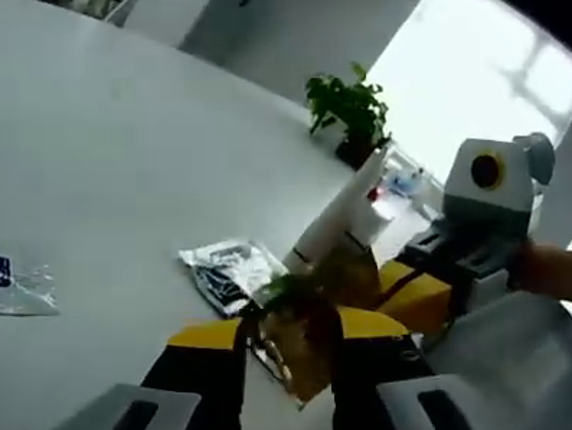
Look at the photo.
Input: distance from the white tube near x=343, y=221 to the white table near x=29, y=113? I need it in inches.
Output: 14.8 inches
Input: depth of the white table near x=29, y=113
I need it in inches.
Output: 9.5 inches
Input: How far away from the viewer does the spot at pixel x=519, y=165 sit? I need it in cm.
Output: 16.5 centimetres
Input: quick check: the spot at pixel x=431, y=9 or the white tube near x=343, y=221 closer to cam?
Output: The white tube near x=343, y=221
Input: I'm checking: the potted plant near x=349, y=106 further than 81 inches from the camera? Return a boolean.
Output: False
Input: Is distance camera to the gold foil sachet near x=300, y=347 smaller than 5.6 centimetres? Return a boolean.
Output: False
